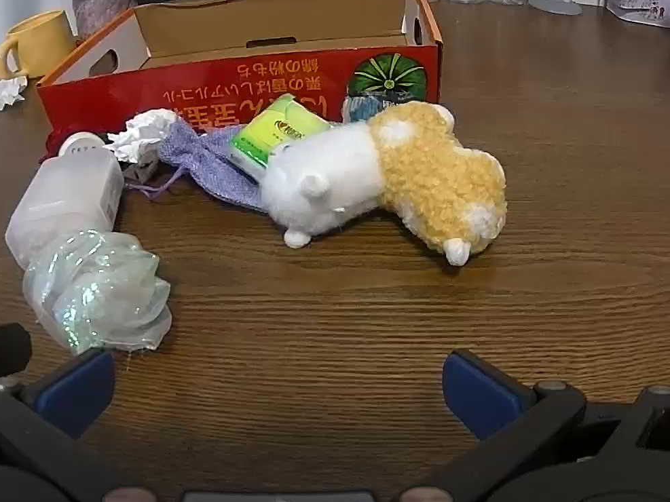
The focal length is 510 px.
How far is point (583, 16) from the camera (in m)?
0.565
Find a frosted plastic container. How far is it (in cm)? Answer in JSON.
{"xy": [73, 192], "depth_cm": 29.7}
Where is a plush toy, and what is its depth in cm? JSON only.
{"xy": [401, 162], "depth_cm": 25.9}
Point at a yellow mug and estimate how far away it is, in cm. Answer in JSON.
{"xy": [43, 39], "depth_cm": 60.4}
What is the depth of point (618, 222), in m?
0.263
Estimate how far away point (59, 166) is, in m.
0.332
